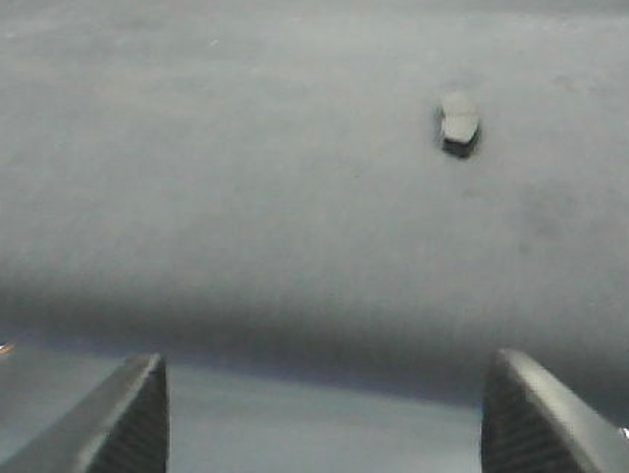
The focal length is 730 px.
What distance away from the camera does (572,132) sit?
68.0 cm

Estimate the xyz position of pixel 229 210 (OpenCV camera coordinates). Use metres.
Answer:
(-0.071, -0.022, 0.614)

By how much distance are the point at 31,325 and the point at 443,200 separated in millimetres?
340

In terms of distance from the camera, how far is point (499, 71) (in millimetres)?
797

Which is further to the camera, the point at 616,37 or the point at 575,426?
the point at 616,37

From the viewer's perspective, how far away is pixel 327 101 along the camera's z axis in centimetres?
76.1

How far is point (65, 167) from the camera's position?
68.3 cm

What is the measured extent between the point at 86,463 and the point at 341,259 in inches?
18.62

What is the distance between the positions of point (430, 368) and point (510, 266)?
10.1 centimetres

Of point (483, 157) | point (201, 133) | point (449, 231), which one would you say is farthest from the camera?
point (201, 133)

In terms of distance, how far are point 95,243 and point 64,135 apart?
0.194 meters

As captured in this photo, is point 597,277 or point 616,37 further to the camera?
point 616,37

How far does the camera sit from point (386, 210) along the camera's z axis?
60.0cm

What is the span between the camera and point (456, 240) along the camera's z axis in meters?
0.562

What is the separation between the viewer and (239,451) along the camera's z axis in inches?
55.16

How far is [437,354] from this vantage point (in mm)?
496

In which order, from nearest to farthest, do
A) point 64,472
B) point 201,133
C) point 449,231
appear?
point 64,472 → point 449,231 → point 201,133

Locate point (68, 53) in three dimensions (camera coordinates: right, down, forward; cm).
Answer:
(-30.0, -22.4, 89.9)

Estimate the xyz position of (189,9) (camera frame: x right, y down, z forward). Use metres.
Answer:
(-0.171, -0.313, 1.005)

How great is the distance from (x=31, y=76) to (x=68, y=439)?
84.6 centimetres

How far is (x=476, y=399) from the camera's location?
495 mm

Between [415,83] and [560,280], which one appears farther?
[415,83]

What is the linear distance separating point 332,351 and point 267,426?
981 mm
